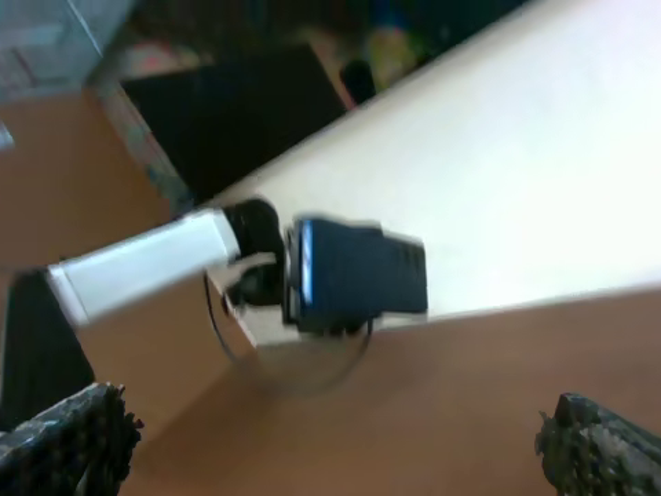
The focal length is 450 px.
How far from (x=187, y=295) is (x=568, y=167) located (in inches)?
34.89

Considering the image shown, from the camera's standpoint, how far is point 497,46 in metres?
0.552

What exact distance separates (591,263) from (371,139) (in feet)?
1.220

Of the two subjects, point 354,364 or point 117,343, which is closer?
point 354,364

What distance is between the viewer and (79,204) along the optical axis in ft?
3.312

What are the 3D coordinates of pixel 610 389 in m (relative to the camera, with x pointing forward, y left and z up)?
(0.455, -0.292, -0.147)

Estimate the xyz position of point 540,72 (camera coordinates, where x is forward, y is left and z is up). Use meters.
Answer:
(0.539, -0.258, 0.216)

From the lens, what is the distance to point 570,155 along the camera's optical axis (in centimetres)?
56.1

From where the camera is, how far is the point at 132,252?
42.4 cm

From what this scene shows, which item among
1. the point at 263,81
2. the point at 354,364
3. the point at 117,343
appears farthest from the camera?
the point at 263,81

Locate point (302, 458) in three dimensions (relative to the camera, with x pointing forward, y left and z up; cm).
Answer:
(61.7, 3.9, -29.0)

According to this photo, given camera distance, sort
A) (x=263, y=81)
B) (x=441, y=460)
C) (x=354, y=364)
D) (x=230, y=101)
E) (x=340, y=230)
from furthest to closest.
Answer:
(x=263, y=81) > (x=230, y=101) > (x=354, y=364) > (x=441, y=460) > (x=340, y=230)

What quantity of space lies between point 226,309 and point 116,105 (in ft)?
1.926

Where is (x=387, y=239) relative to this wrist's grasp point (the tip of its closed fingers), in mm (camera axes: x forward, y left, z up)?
(316, -51, 43)

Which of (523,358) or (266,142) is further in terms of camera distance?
(266,142)

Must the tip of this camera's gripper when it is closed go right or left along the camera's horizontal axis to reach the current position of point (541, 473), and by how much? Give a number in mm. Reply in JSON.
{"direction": "right", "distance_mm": 193}

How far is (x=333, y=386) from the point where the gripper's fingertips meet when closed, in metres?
0.698

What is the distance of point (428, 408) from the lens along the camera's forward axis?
1.898 feet

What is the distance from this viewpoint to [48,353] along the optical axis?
353mm

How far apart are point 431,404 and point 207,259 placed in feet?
1.134

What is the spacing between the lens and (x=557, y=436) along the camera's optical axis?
0.092 metres

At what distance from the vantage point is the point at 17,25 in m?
1.721

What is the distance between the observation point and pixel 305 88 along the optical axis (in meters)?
1.594

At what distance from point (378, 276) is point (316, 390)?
0.451 meters

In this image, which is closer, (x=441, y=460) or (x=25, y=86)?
(x=441, y=460)

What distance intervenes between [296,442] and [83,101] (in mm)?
939

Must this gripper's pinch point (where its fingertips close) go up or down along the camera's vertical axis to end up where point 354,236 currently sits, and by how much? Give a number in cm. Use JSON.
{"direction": "up", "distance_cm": 4.5}
